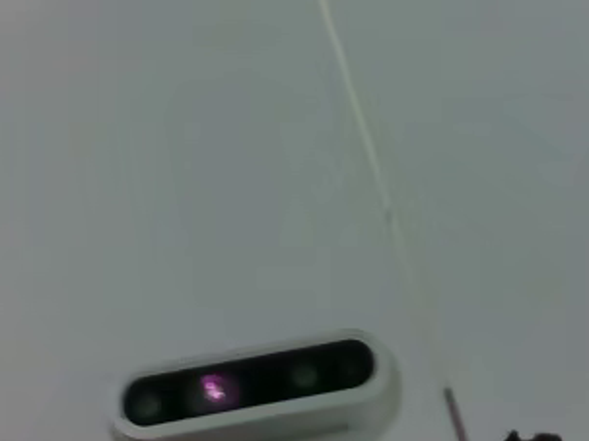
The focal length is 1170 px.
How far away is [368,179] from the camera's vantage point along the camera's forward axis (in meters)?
0.81

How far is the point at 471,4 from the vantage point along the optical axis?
814 millimetres

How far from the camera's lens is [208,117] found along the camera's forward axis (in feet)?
2.65

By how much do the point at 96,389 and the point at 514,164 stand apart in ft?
1.07

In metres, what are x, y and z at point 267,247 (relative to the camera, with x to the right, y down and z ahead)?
(-0.019, 0.019, 0.810)

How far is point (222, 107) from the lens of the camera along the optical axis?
0.81 meters

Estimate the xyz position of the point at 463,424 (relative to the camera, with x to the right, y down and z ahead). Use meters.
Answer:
(0.117, 0.142, 0.814)

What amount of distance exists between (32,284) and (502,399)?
33.2 centimetres

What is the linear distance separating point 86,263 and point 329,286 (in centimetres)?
16.6

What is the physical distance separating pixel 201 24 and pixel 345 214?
164mm

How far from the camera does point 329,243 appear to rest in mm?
811

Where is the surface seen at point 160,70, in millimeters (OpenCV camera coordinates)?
(-91, -102, 806)

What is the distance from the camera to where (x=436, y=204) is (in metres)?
0.81

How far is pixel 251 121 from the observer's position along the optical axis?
80.8 cm

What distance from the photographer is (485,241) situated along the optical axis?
81.5cm

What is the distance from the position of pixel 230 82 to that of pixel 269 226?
10.2 cm

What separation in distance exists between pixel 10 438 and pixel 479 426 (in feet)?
1.05

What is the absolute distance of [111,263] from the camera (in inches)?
31.71
